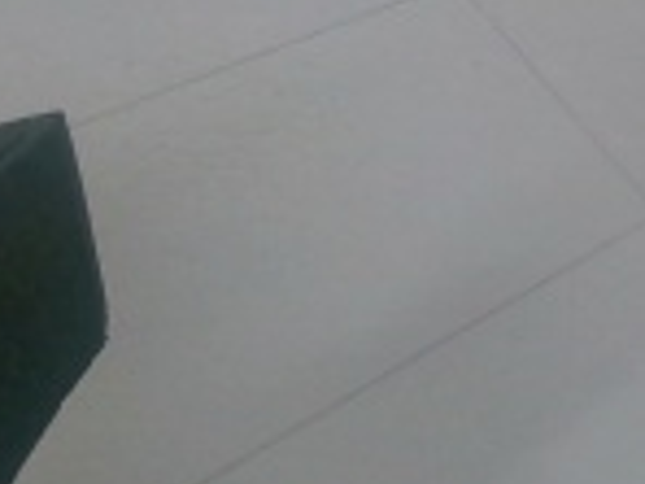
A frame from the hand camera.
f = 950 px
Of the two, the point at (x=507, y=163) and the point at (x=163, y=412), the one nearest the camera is the point at (x=163, y=412).
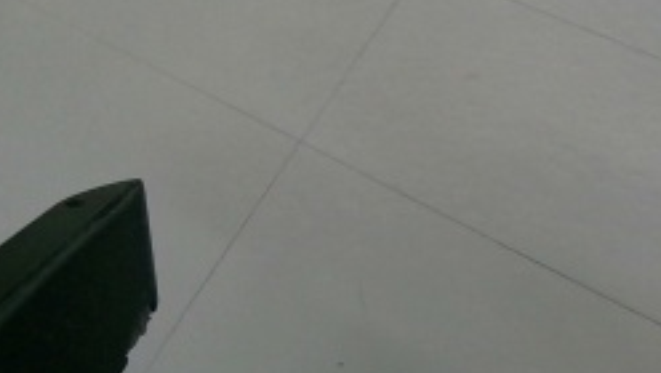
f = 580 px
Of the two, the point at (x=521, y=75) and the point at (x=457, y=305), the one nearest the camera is the point at (x=457, y=305).
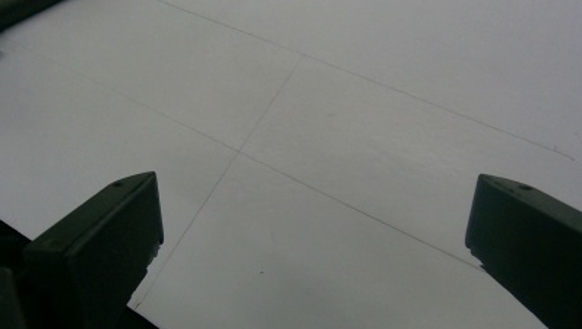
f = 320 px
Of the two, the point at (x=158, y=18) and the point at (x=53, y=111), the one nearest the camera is the point at (x=53, y=111).
